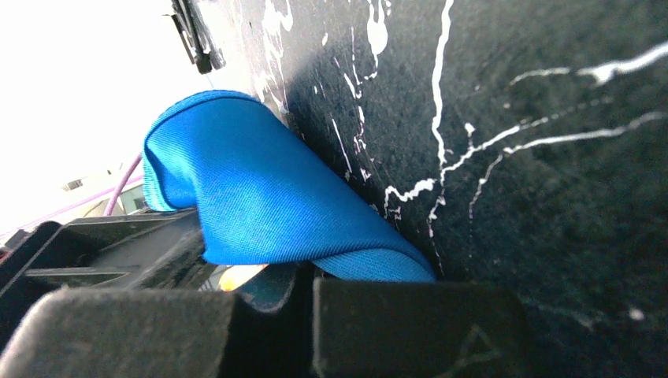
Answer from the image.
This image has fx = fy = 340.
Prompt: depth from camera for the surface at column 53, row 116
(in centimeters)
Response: 51.3 centimeters

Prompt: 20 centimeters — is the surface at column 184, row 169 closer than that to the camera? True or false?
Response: True

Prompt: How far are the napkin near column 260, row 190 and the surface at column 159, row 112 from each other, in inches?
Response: 24.1 inches

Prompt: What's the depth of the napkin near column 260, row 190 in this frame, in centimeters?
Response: 9.3 centimeters

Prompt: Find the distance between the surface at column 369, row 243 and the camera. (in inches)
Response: 3.2 inches

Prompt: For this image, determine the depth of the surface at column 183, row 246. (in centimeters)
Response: 10.6 centimeters

